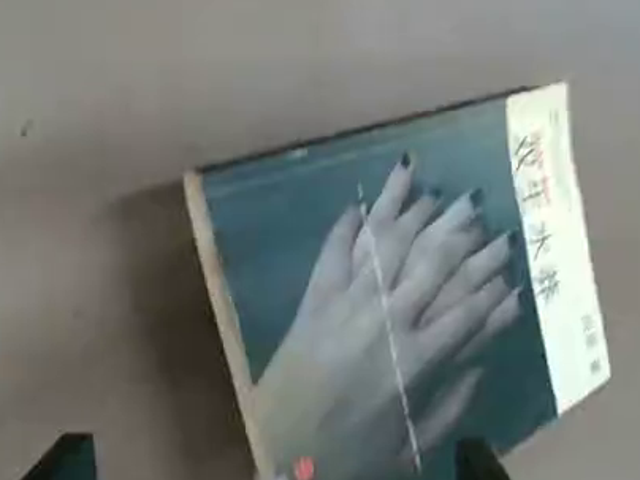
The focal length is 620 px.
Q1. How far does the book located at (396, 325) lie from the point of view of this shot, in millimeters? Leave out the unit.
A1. 254

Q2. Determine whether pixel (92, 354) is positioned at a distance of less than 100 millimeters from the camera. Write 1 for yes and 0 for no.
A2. 0

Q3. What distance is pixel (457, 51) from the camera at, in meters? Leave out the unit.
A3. 0.297

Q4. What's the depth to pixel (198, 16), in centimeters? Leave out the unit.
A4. 23.0

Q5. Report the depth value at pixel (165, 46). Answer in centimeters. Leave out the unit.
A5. 22.5

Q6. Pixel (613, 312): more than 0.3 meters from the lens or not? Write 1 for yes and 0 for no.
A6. 1

